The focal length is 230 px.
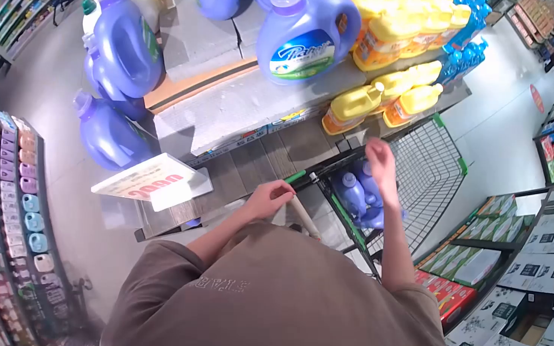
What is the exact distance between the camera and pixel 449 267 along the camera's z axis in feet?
3.444

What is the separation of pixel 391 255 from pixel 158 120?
63.8cm

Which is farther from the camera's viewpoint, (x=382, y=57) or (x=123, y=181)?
(x=382, y=57)

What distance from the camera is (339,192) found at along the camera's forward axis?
0.999m

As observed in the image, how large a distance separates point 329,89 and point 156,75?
43.3 cm

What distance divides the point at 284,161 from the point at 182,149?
0.324m

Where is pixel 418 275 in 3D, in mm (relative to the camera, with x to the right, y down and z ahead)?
(919, 698, 1218)

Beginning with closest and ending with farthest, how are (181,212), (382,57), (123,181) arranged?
(123,181) < (382,57) < (181,212)

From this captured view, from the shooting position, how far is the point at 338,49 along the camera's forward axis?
46.6cm

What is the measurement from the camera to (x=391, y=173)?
467 millimetres

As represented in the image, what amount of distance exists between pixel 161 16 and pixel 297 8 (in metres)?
0.458

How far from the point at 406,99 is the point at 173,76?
2.090ft

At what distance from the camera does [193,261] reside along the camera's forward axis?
415 mm

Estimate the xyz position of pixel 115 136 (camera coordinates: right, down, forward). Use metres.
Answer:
(-0.355, -0.075, 0.413)

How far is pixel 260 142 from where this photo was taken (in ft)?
2.437

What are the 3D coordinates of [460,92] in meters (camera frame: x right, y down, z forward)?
(0.861, -0.377, 0.792)

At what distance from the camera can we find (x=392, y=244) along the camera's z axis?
17.29 inches

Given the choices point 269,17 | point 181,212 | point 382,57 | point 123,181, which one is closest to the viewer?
point 269,17

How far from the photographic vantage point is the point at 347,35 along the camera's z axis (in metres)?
0.438

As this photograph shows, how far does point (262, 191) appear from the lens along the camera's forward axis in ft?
1.753

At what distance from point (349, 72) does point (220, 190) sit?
1.676 ft
